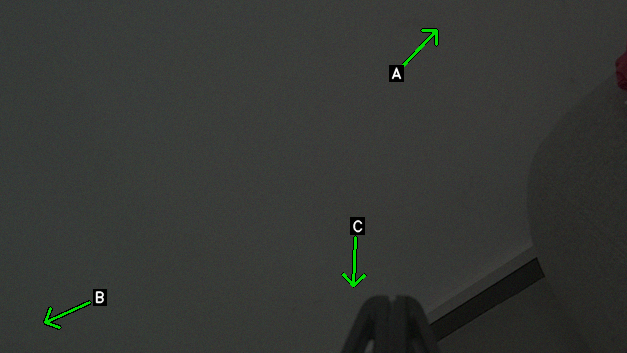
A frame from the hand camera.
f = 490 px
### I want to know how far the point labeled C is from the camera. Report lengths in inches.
about 28.8 inches

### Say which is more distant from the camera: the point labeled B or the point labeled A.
the point labeled B

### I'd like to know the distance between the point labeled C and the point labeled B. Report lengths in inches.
about 18.6 inches

